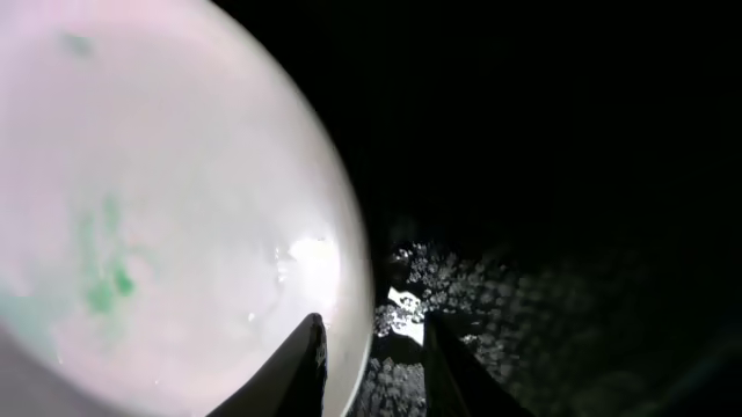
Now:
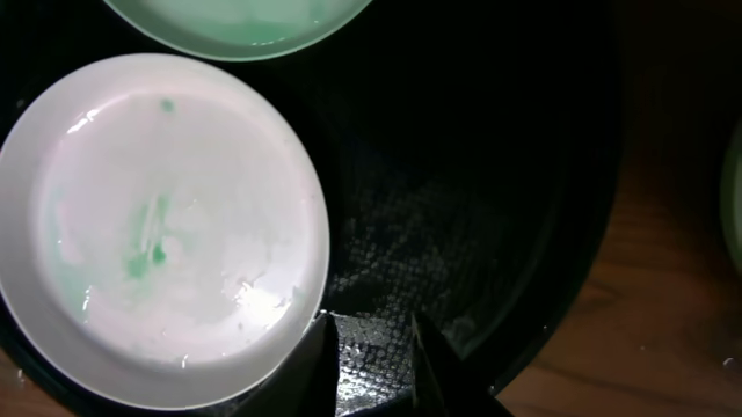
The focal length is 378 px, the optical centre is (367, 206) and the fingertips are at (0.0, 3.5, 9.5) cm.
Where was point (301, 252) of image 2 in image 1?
[327, 275]
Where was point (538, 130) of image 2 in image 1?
out of view
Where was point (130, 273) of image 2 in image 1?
[94, 307]
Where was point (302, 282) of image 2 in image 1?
[333, 317]
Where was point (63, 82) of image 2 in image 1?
out of view
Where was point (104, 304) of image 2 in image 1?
[74, 345]
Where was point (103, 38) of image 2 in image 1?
out of view
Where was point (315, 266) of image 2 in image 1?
[352, 295]
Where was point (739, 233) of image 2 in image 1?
out of view
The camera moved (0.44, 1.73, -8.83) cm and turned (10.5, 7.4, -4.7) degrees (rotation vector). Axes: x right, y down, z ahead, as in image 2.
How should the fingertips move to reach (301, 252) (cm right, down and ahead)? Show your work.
Match in image 1: (327, 275)
Lens distortion: small
Without the rotation = (327, 275) rotated by (-10.5, -7.4, 4.7) degrees = (264, 347)
Shift in y = 347 − 252 = 95 px
Pixels from centre = 347 − 206 = 141 px
Depth = (focal length × move down − pixels from centre × move ahead) / shift = (378 × 1.73 − 141 × (-8.83)) / 95 = (653.94 − (-1245.03)) / 95 = 1898.97 / 95 = 20.0 cm
Right of the camera = (x − centre x) × depth / focal length = (301 − 367) × 20.0 / 378 = -3.5 cm
Down from the camera = (y − centre y) × depth / focal length = (252 − 206) × 20.0 / 378 = 2.4 cm
From the fingertips = (right, down, depth) − fingertips = (-3.5, 2.4, 20.0) − (0.0, 3.5, 9.5) = (-3.5, -1.1, 10.5) cm
Between the fingers? no
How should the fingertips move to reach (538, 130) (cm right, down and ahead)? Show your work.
Match in image 1: out of view, so can't triangulate
Depth ≈ 18.8 cm
Right of the camera ≈ 8.6 cm
Down from the camera ≈ -3.9 cm
From the fingertips = (right, down, depth) − fingertips = (8.6, -3.9, 18.8) − (0.0, 3.5, 9.5) = (8.6, -7.4, 9.3) cm
Between the fingers? no
